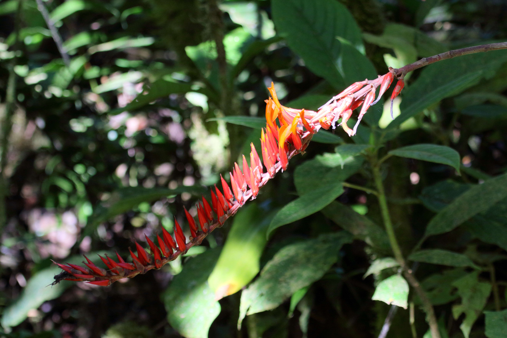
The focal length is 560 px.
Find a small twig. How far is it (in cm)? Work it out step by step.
Position in the image: (360, 188)
Opposite edges: (341, 183), (377, 193)
Span in the image = √((377 - 341)² + (193 - 183)²) = 37 px
True span ≈ 4.0 cm
Distance from the camera = focal length × true span / span in the image = 560 × 4.0 / 37 = 60.5 cm
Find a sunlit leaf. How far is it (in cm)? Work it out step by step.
Position in the image: (291, 272)
Opposite edges: (240, 310), (346, 233)
Span in the image = √((346 - 240)² + (310 - 233)²) = 131 px
True span ≈ 15.2 cm
Distance from the camera = focal length × true span / span in the image = 560 × 15.2 / 131 = 65.0 cm
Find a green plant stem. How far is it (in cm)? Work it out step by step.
Position in the image: (494, 287)
Opposite edges: (491, 264), (498, 310)
Span in the image = √((498 - 491)² + (310 - 264)²) = 47 px
True span ≈ 5.8 cm
Distance from the camera = focal length × true span / span in the image = 560 × 5.8 / 47 = 69.1 cm
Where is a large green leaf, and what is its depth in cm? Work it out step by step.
Position in the image: (133, 200)
Opposite edges: (90, 218), (201, 186)
Span in the image = √((201 - 90)² + (218 - 186)²) = 116 px
True span ≈ 16.4 cm
Distance from the camera = focal length × true span / span in the image = 560 × 16.4 / 116 = 79.2 cm
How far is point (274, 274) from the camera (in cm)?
65.5
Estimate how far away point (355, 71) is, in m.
0.667
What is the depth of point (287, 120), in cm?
42.4
